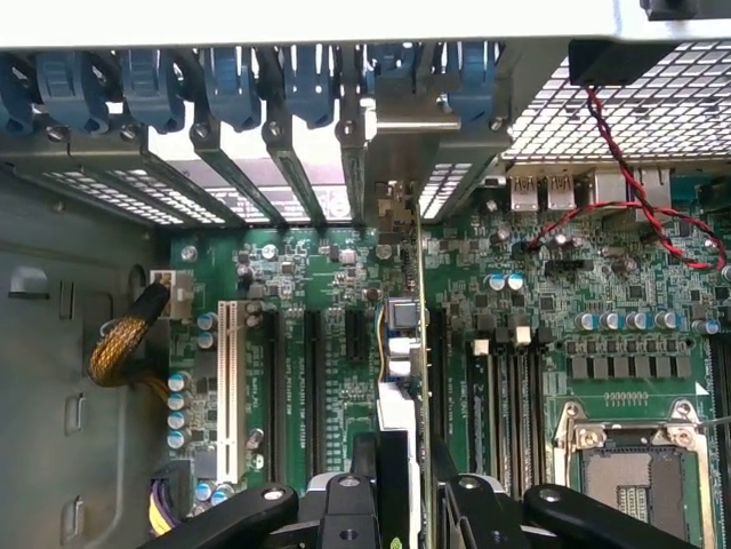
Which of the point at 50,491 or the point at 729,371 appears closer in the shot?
the point at 50,491

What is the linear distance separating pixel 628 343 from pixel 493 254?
81 millimetres

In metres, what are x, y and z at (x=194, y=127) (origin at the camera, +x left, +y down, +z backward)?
(0.047, -0.042, -0.124)

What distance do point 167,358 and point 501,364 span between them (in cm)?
17.0

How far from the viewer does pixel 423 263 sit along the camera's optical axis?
231 mm

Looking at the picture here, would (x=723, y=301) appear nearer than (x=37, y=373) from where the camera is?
No

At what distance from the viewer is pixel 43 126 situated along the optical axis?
0.401 feet

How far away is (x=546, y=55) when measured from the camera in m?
0.11

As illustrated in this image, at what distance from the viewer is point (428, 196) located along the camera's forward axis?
178mm

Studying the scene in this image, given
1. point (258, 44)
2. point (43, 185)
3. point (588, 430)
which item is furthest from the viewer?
point (588, 430)

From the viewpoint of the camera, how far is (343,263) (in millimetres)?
232

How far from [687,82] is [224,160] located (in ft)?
0.46

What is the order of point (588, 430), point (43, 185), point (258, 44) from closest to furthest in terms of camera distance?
point (258, 44) < point (43, 185) < point (588, 430)

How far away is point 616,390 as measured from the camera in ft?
0.74

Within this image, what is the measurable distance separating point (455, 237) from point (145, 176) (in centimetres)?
14.7

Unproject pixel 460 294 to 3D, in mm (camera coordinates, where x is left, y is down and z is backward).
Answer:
(-49, 7, -230)

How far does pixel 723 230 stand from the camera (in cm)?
23.1

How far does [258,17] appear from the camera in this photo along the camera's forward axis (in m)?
0.08

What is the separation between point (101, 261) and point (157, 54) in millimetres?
108

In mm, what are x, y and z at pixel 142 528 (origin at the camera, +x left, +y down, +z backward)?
(105, 118, -210)

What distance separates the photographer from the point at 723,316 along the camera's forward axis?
22.6 centimetres

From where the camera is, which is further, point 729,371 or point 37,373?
point 729,371
